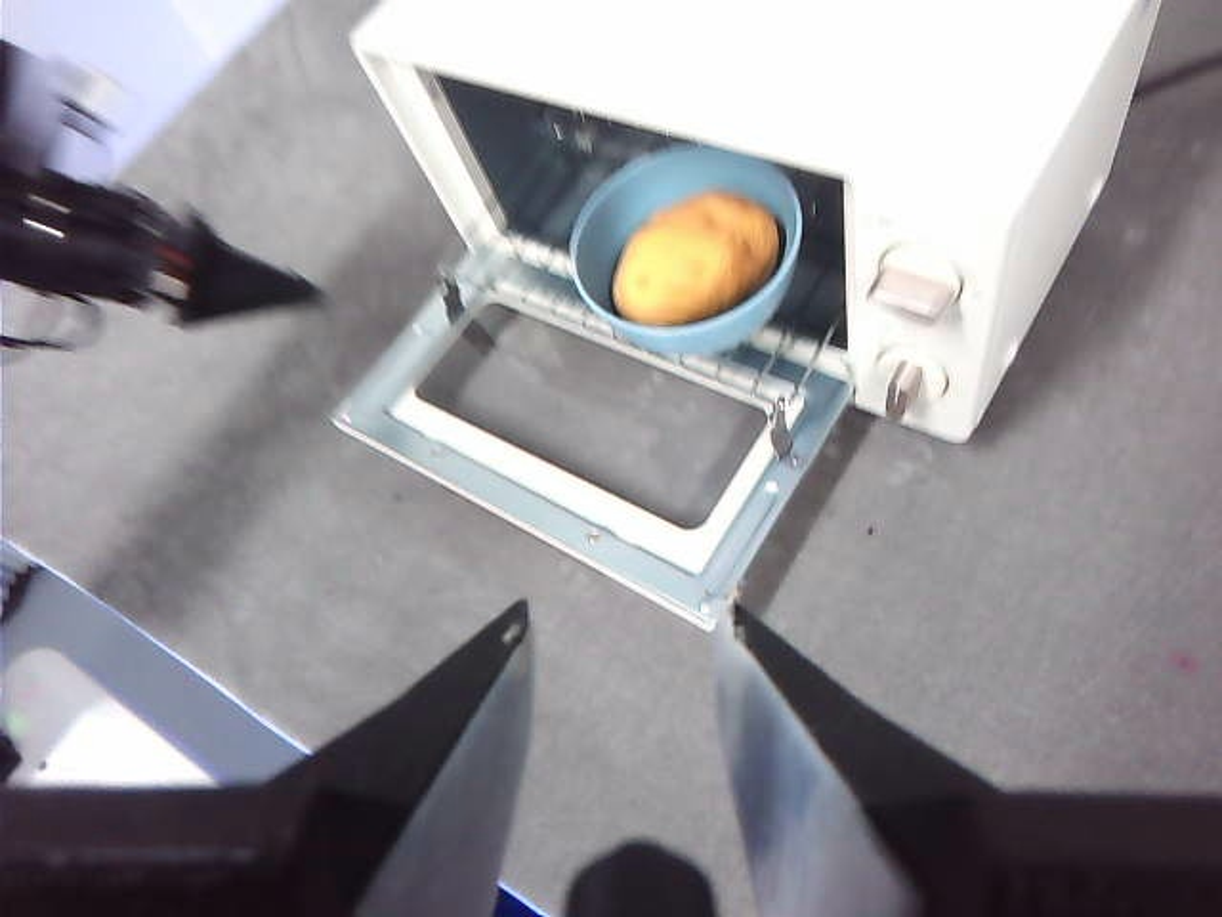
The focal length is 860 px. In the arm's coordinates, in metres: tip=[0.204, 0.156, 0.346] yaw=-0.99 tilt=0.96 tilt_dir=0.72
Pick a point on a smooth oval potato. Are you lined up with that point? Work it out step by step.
Smooth oval potato: at (699, 256)
Where the gripper would land if it went straight down: (750, 892)
Offset right in the picture ~ 0.002 m
Offset up in the picture ~ 0.270 m
Picture right, in the arm's axes = (cos(yaw), sin(yaw)) = (cos(-0.99), sin(-0.99)) = (0.549, -0.836)
Picture up, in the arm's axes = (-sin(yaw), cos(yaw)) = (0.836, 0.549)
Move = offset right * picture right + offset up * picture up = 0.002 * (0.549, -0.836) + 0.270 * (0.836, 0.549) = (0.227, 0.147) m
Goal = tip + move = (0.204, 0.156) + (0.227, 0.147) = (0.431, 0.303) m
Length of the move = sqrt(0.227**2 + 0.147**2) = 0.270 m
Lined up (within 0.02 m)? 0.270 >= 0.02, so no
